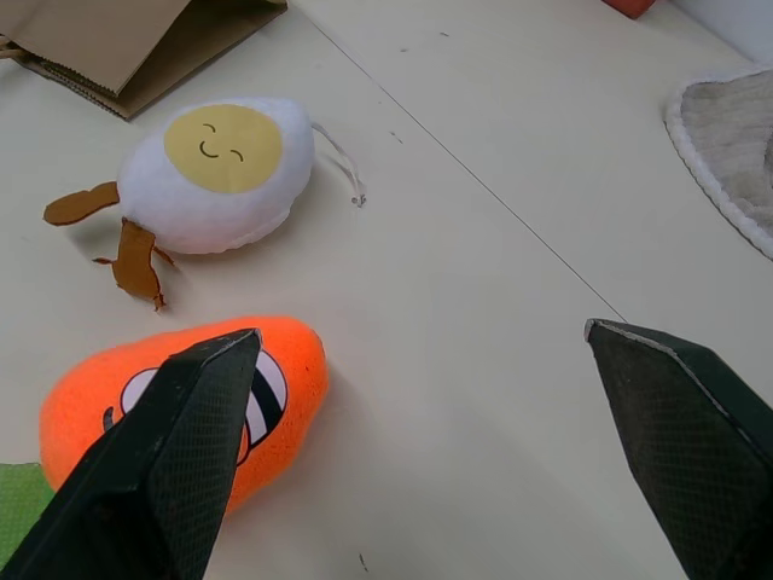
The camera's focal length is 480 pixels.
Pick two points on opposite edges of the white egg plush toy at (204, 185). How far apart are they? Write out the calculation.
Real size ≈ 12.0 cm
Edge pixels: (98, 262), (306, 113)
Size in pixels = √((306 − 98)² + (262 − 113)²) = 256 px
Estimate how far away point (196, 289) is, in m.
0.219
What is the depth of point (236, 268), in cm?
22.8
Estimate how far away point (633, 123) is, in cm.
36.6
